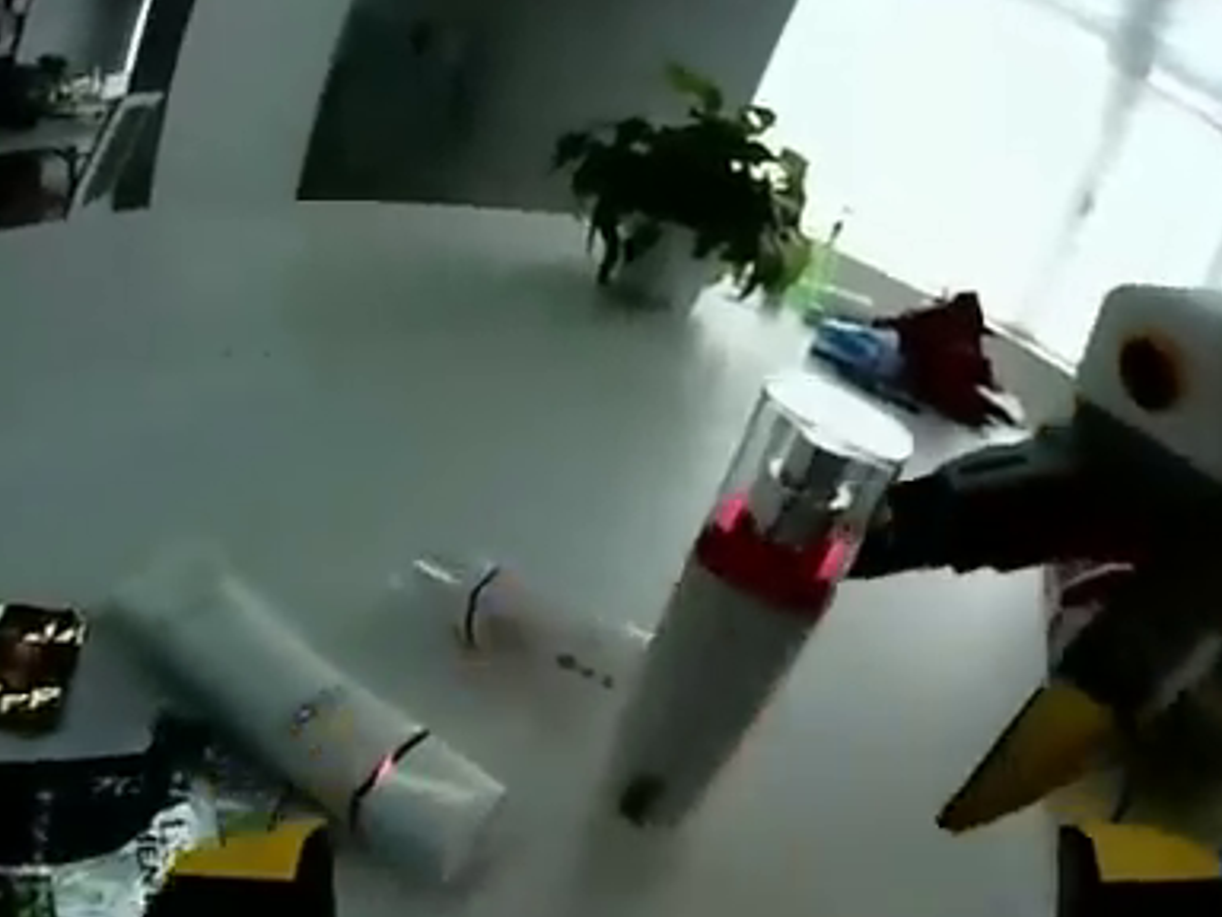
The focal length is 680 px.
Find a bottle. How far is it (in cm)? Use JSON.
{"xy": [816, 466], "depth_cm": 15.6}
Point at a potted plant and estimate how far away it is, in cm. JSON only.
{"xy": [688, 205], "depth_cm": 80.8}
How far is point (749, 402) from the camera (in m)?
0.702
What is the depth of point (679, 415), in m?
0.594
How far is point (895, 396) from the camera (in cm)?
100.7
